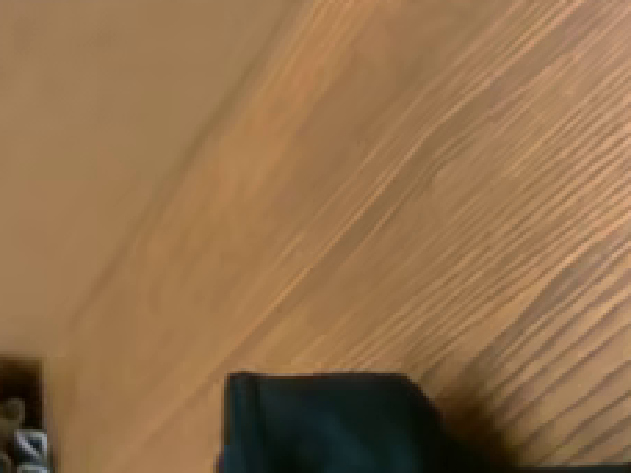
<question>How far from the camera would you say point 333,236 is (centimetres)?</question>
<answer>Roughly 49.9 centimetres.</answer>
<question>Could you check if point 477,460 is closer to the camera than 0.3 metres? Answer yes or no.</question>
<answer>No.</answer>
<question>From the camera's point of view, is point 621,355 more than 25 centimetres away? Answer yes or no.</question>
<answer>Yes.</answer>
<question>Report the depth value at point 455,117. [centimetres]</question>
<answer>Somewhere near 43.3 centimetres.</answer>
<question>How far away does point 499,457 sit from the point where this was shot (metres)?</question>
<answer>Roughly 0.382 metres from the viewpoint.</answer>
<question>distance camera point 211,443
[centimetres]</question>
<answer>Somewhere near 57.9 centimetres.</answer>
